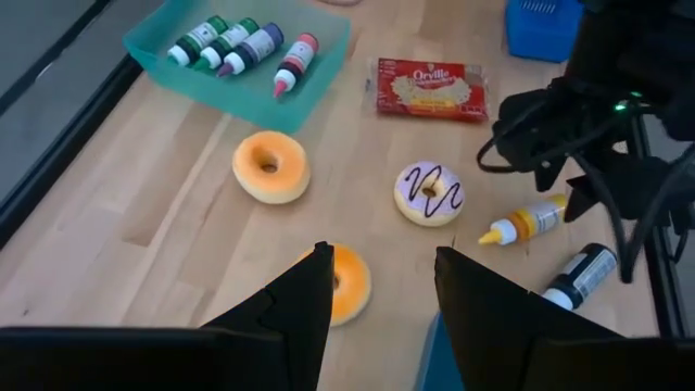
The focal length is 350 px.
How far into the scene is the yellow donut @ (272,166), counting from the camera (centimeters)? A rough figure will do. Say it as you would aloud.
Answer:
forty-four centimetres
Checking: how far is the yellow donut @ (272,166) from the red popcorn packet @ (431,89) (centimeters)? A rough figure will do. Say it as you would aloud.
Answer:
twenty-six centimetres
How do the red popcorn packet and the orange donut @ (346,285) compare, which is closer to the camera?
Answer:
the orange donut
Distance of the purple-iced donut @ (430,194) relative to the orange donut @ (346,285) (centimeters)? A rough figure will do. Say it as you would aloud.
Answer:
fifteen centimetres
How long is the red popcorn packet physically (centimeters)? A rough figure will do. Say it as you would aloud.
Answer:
seventeen centimetres
